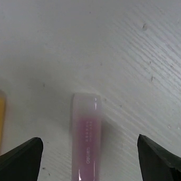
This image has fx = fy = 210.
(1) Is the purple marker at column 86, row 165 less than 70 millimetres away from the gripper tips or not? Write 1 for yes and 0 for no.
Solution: 1
